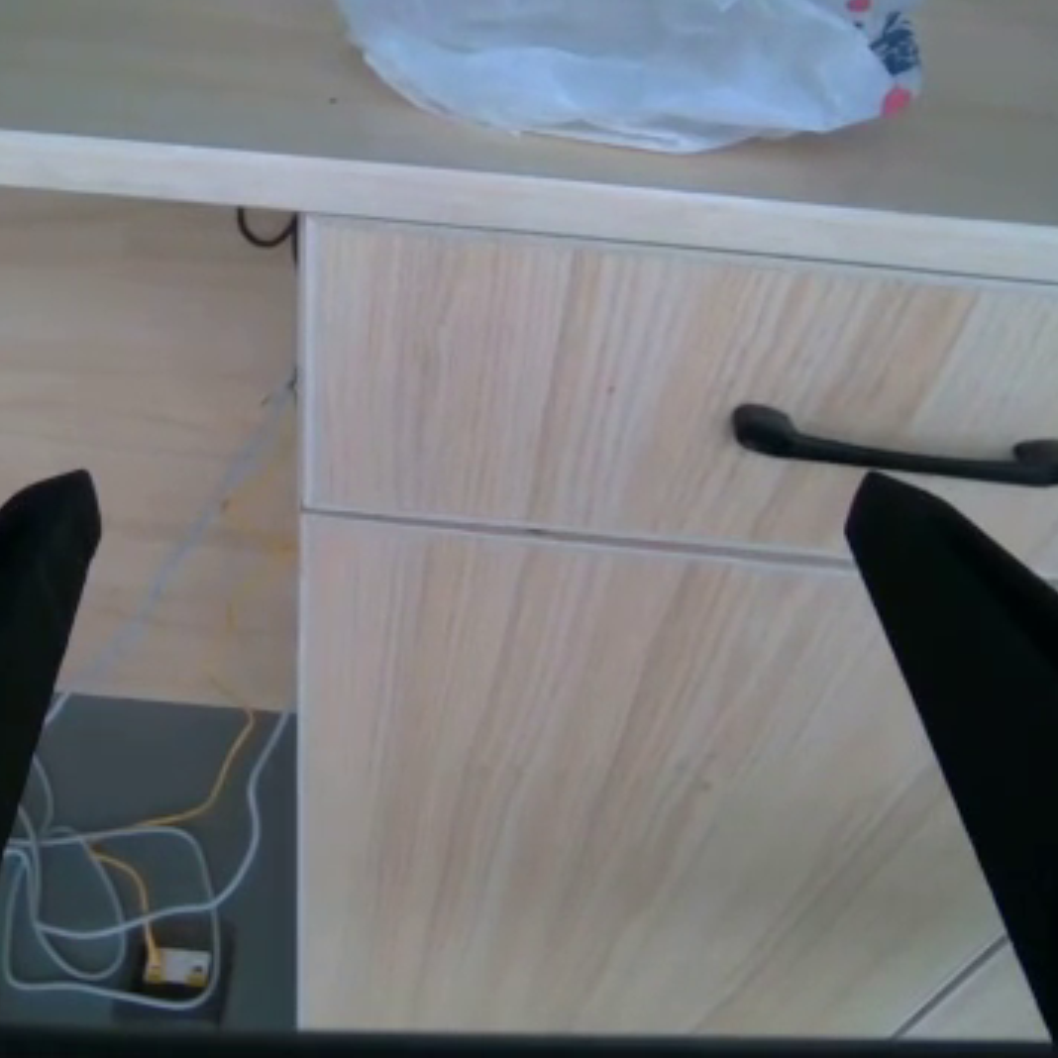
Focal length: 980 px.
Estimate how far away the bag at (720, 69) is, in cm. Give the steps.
Physical size ≈ 18.7 cm
Opposite edges: (375, 69), (919, 69)
Size in the image = 919 - 375 = 544 px
Depth = focal length * physical size / size in the image = 980 * 18.7 / 544 = 33.7 cm
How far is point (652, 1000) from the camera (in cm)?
70.9
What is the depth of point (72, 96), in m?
0.33
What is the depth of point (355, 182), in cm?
31.1
